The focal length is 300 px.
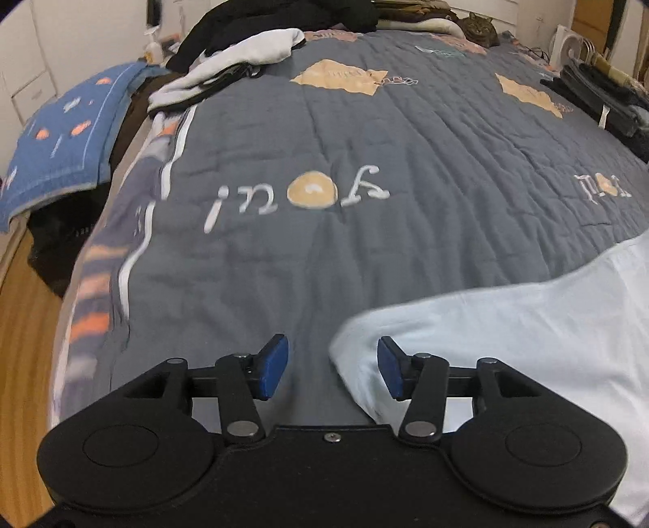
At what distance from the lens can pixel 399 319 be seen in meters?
0.23

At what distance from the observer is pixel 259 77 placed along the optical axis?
539 millimetres

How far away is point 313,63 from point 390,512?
31.41 inches

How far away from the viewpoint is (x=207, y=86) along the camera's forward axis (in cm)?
51.9

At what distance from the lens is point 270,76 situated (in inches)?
21.44

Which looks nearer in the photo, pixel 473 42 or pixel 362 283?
pixel 362 283

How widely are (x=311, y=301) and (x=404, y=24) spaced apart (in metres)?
1.32

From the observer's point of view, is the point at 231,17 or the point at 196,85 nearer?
the point at 196,85

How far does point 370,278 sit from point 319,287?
1.77 inches

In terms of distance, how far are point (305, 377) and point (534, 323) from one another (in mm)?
200

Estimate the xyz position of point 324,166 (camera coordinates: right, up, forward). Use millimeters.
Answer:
(-10, 124, 358)

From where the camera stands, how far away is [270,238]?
0.29 m

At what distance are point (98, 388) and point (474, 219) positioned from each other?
41.5 centimetres

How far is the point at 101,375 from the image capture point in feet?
0.66

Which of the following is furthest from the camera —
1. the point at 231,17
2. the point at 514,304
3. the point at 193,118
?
the point at 231,17

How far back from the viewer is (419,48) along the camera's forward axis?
30.18 inches

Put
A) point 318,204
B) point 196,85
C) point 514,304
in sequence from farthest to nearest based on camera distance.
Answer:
point 196,85
point 318,204
point 514,304

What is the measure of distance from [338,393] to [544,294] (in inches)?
8.28

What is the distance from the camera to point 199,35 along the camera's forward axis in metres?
0.88

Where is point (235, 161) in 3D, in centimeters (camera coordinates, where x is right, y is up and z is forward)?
(-12.8, 14.0, 36.8)

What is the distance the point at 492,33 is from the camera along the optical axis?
101.6 cm

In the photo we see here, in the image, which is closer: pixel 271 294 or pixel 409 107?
pixel 271 294

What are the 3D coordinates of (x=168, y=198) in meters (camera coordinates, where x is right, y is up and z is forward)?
(-0.200, 0.085, 0.325)
